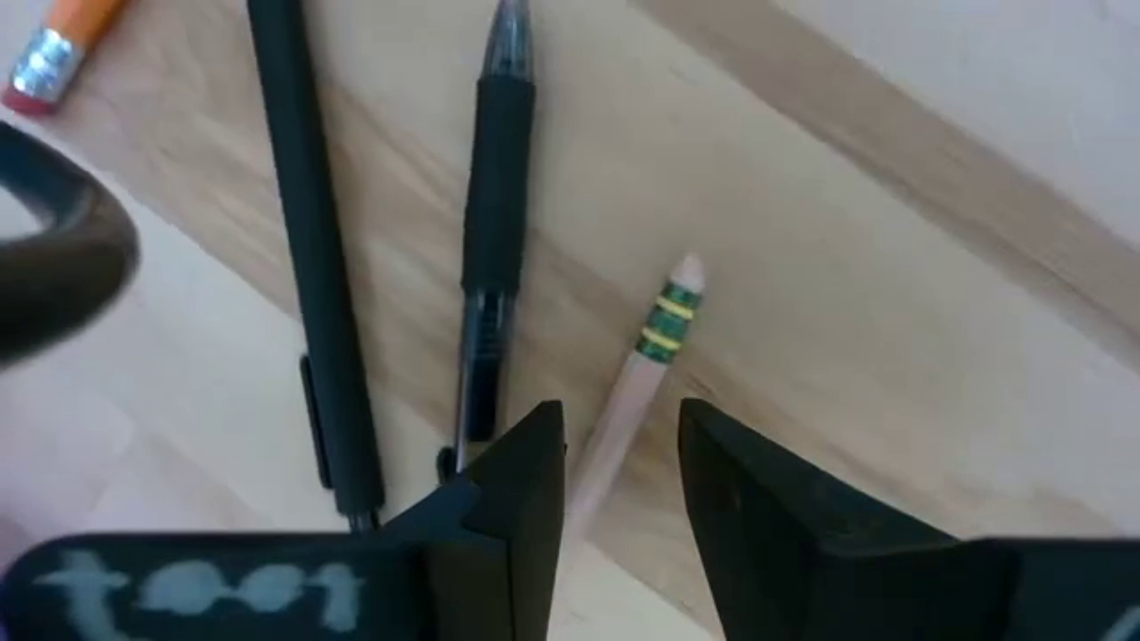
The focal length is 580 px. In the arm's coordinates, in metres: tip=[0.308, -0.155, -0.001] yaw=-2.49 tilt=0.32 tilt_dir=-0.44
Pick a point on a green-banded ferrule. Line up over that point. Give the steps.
Green-banded ferrule: at (668, 321)
Spot straight below the gripper: (629, 420)
Offset right in the image ≈ 0.007 m
Offset up in the image ≈ 0.020 m
Image right, in the arm's axes = (cos(yaw), sin(yaw)) = (cos(-2.49), sin(-2.49)) = (-0.795, -0.606)
Image up, in the arm's axes = (-sin(yaw), cos(yaw)) = (0.606, -0.795)
Move = offset right × image right + offset up × image up = 0.007 × (-0.795, -0.606) + 0.020 × (0.606, -0.795) = (0.007, -0.020) m
Target = tip + move = (0.308, -0.155) + (0.007, -0.020) = (0.315, -0.175) m
Length of the move = √(0.007² + (-0.020)²) = 0.021 m
Lined up already (within 0.02 m)? 0.021 ≥ 0.02, so no
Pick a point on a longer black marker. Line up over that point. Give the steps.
Longer black marker: at (317, 267)
Spot straight below the gripper: (629, 420)
Offset right in the image ≈ -0.062 m
Offset up in the image ≈ 0.031 m
Image right, in the arm's axes = (cos(yaw), sin(yaw)) = (cos(-2.49), sin(-2.49)) = (-0.795, -0.606)
Image up, in the arm's axes = (-sin(yaw), cos(yaw)) = (0.606, -0.795)
Move = offset right × image right + offset up × image up = -0.062 × (-0.795, -0.606) + 0.031 × (0.606, -0.795) = (0.068, 0.013) m
Target = tip + move = (0.308, -0.155) + (0.068, 0.013) = (0.376, -0.142) m
Length of the move = √(0.068² + 0.013²) = 0.069 m
Lined up already (within 0.02 m)? 0.069 ≥ 0.02, so no
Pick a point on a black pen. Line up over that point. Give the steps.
Black pen: at (494, 198)
Spot straight below the gripper: (629, 420)
Offset right in the image ≈ -0.025 m
Offset up in the image ≈ 0.043 m
Image right, in the arm's axes = (cos(yaw), sin(yaw)) = (cos(-2.49), sin(-2.49)) = (-0.795, -0.606)
Image up, in the arm's axes = (-sin(yaw), cos(yaw)) = (0.606, -0.795)
Move = offset right × image right + offset up × image up = -0.025 × (-0.795, -0.606) + 0.043 × (0.606, -0.795) = (0.046, -0.019) m
Target = tip + move = (0.308, -0.155) + (0.046, -0.019) = (0.354, -0.174) m
Length of the move = √(0.046² + (-0.019)²) = 0.050 m
Lined up already (within 0.02 m)? 0.050 ≥ 0.02, so no
